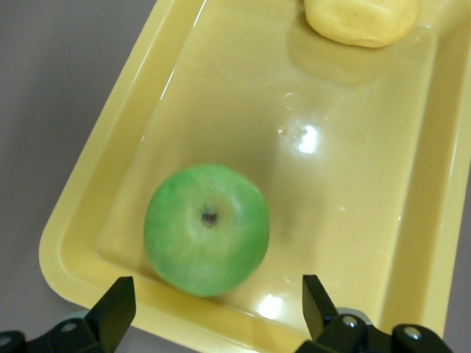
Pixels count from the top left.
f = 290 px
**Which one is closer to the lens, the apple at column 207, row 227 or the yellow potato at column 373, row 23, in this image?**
The apple

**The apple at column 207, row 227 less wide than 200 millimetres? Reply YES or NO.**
YES

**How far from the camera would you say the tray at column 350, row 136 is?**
231 millimetres

